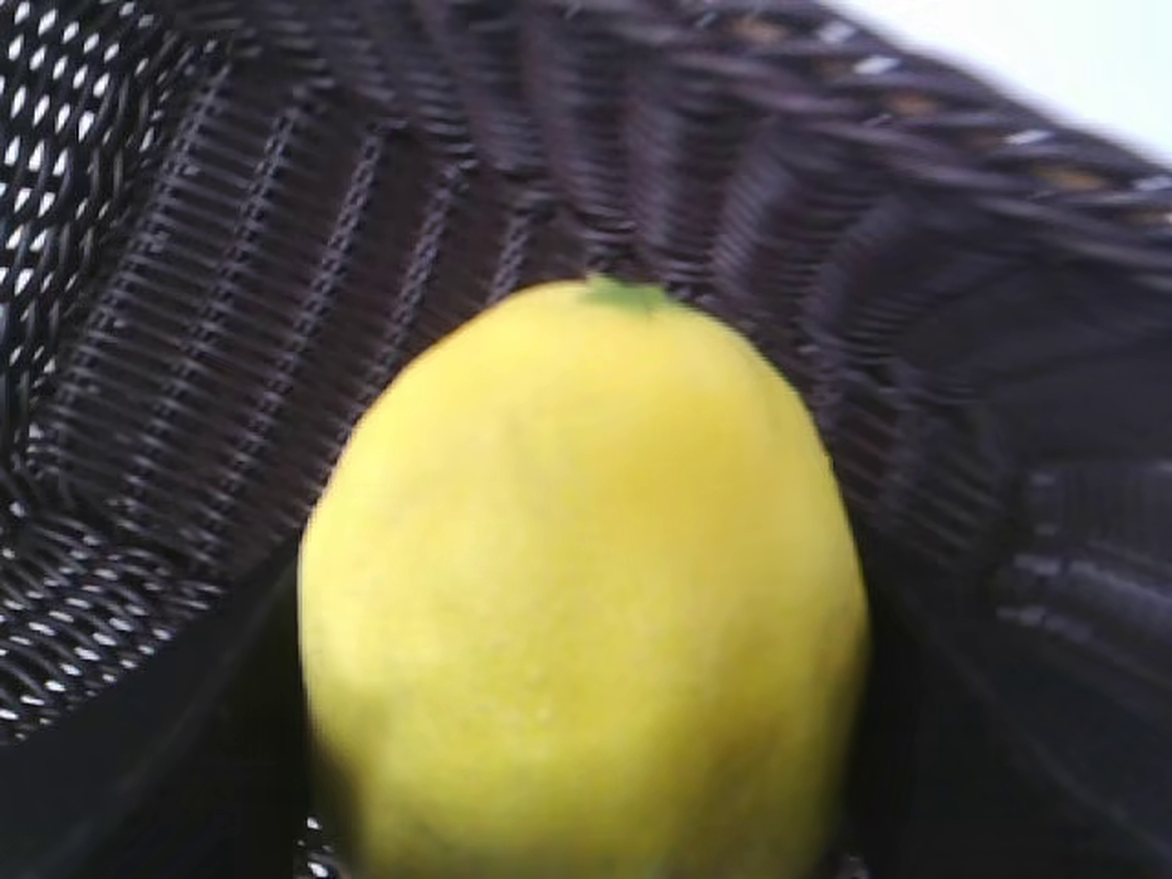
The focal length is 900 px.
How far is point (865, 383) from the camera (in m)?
0.206
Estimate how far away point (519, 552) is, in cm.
7.8
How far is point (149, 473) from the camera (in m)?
0.251
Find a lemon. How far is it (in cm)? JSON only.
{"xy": [583, 603], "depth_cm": 7.8}
